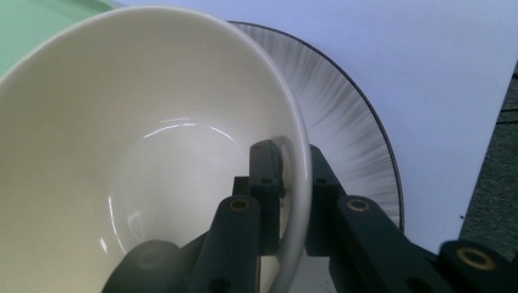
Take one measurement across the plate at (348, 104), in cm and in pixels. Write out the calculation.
True size ≈ 11.2 cm
Opposite edges: (280, 32), (403, 219)
Size in pixels = √((403 − 280)² + (219 − 32)²) = 224 px
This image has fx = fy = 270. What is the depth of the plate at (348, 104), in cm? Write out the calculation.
Distance = focal length × true size / size in pixels = 270 × 11.2 / 224 = 13.5 cm
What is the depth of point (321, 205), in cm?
7.6
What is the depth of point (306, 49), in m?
0.139
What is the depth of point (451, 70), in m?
0.141
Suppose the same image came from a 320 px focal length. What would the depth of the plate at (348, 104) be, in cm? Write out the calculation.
Distance = focal length × true size / size in pixels = 320 × 11.2 / 224 = 16.0 cm
